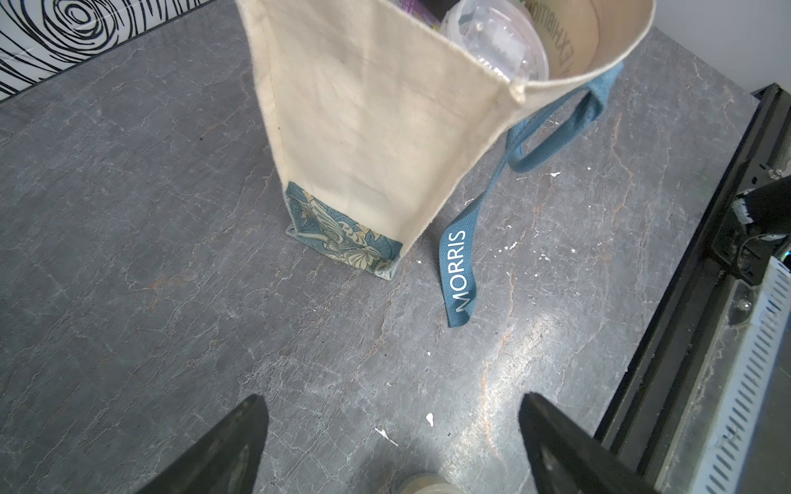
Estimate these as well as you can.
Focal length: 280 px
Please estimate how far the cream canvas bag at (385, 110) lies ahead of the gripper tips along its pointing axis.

That'd be 8.8 cm.

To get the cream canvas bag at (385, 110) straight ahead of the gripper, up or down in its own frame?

The gripper should go up.

